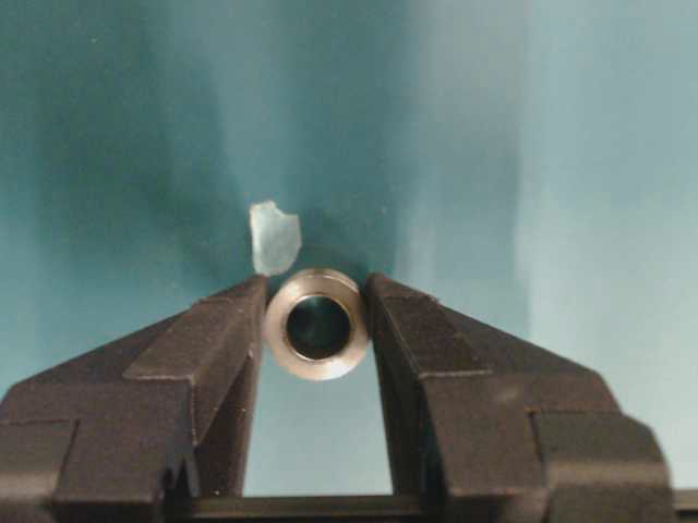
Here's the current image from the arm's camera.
Depth estimate for point (411,185), please. Write numbers in words.
fourteen centimetres
What distance is point (295,405) from the camera at? Write numbers in words.
fifteen centimetres
Pick the nearer of point (545,305) and point (68,472).
point (68,472)
Who's closer to the camera, point (573,439) or point (134,99)?
point (573,439)
What's the camera's distance to point (22,191)? Write numbers in words.
fourteen centimetres
